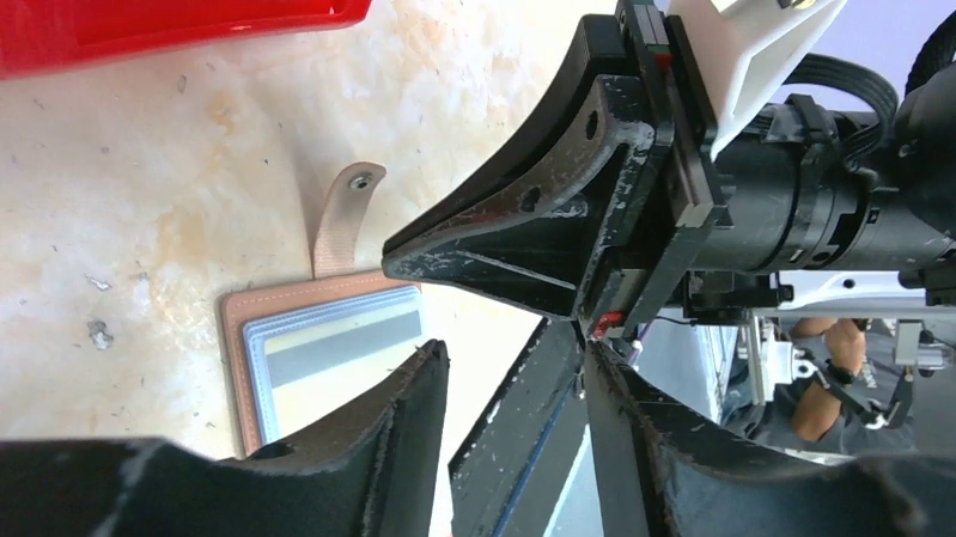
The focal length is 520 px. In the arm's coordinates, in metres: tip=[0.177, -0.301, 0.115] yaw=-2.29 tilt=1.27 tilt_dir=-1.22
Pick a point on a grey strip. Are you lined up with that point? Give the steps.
Grey strip: pixel (293, 364)
Going straight down, the gripper lands at: (306, 352)
Gap right in the picture: about -0.005 m
Gap up in the picture: about -0.005 m
Picture right, in the arm's axes = (cos(yaw), sin(yaw)) = (cos(-2.29), sin(-2.29)) = (-0.659, -0.752)
Picture up, in the arm's axes = (-sin(yaw), cos(yaw)) = (0.752, -0.659)
Move = gap right * picture right + gap up * picture up = -0.005 * (-0.659, -0.752) + (-0.005) * (0.752, -0.659) = (0.000, 0.007) m
Target = tip + move = (0.177, -0.301) + (0.000, 0.007) = (0.177, -0.294) m
Distance to move = sqrt(0.000^2 + 0.007^2) = 0.007 m
Lined up (within 0.02 m)? 0.007 < 0.02, so yes
